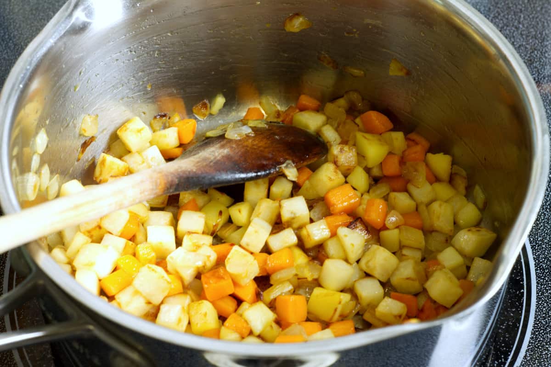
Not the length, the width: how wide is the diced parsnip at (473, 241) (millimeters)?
About 12 mm.
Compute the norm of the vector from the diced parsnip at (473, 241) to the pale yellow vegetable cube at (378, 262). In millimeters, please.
About 38 mm.
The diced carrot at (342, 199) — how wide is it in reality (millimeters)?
About 11 mm.
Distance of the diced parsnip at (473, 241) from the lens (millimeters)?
About 322 mm.
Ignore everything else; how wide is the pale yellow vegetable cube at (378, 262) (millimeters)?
About 12 mm.
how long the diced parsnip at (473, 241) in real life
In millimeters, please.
About 18 mm.
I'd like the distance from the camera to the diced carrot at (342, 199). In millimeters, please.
About 344 mm.
